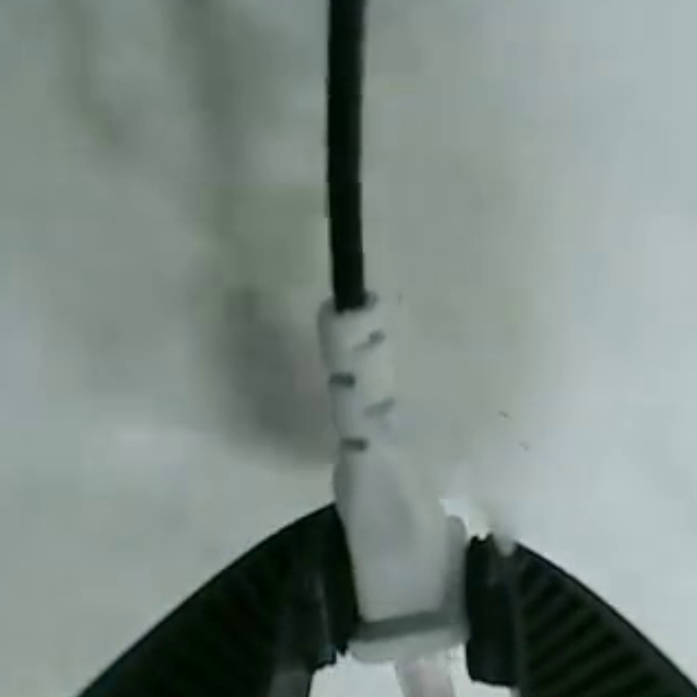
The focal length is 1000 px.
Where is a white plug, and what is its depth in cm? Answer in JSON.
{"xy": [405, 544], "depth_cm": 12.0}
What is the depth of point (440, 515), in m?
0.12
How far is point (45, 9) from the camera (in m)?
0.11
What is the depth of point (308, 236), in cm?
12.1
